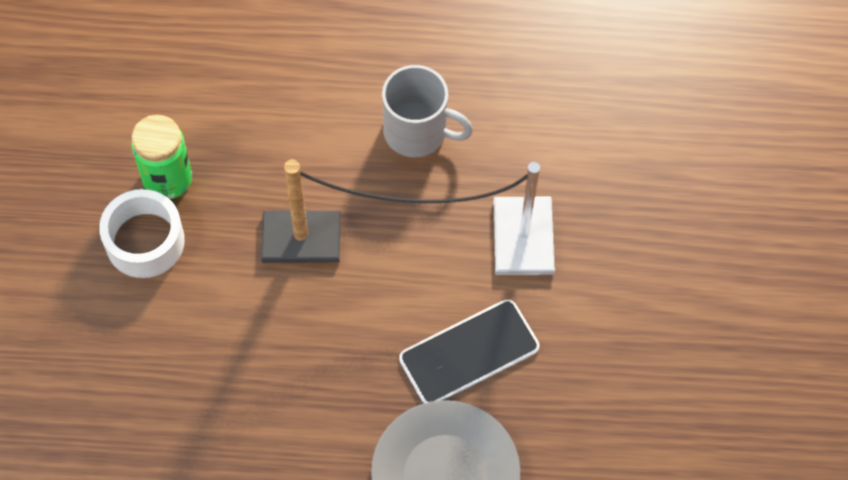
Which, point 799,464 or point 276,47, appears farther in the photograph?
point 276,47

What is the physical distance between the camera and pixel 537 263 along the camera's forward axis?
2065 mm

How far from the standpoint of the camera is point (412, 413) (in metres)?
1.981

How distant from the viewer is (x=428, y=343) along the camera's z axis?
2.028 meters

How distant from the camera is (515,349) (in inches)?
79.76

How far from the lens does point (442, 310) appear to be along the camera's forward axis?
205.4 centimetres

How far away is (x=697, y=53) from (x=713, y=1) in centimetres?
8.3

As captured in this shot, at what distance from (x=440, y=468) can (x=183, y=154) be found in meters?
0.480

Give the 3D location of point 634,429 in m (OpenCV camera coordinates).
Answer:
(0.244, 0.220, 1.995)

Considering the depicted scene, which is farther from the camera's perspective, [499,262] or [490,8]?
[490,8]

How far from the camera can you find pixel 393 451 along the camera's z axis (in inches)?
77.50

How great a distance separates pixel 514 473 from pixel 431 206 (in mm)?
357

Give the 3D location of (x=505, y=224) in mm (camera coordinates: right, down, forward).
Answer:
(99, -19, 2086)

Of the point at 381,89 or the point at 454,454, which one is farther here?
the point at 381,89

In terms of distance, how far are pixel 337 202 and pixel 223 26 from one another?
0.293 meters

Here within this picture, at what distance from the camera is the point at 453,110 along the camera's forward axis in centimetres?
207.7

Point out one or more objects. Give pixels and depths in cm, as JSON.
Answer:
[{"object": "phone", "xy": [469, 352], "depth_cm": 202.4}, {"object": "mug", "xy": [418, 112], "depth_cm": 216.1}]

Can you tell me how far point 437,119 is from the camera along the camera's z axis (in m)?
2.072
